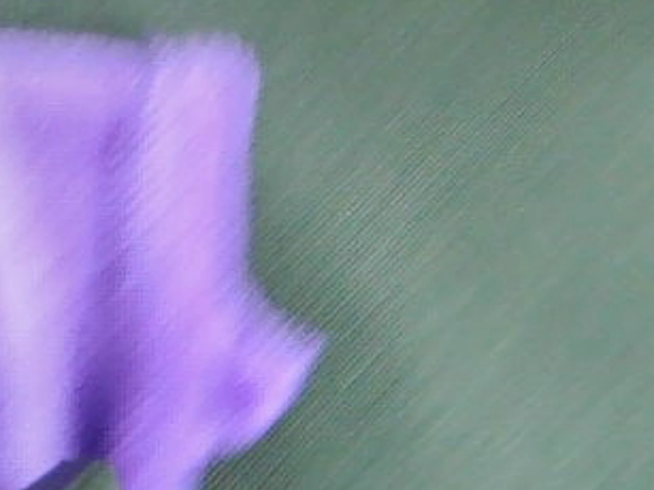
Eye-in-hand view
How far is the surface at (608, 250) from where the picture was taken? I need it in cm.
30.5 cm
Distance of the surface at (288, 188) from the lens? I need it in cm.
25.1 cm
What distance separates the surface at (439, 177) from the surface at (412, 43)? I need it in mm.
38 mm
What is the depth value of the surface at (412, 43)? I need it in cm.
28.5 cm
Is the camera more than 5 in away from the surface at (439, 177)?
Yes
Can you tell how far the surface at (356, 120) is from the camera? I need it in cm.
26.7 cm
